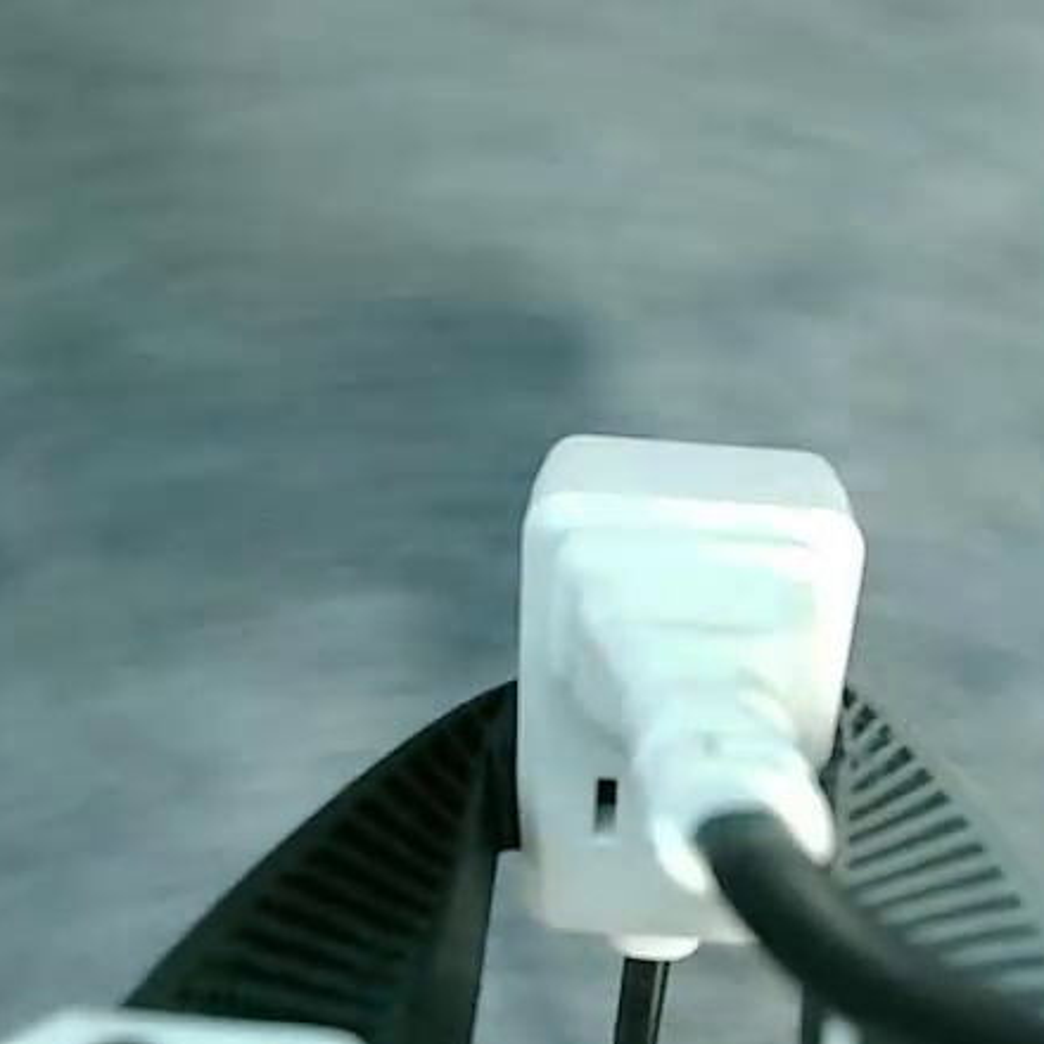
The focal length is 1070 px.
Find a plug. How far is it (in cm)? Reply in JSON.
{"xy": [694, 573], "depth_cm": 10.5}
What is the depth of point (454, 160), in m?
0.18
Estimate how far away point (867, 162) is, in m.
0.16
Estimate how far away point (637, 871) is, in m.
0.12
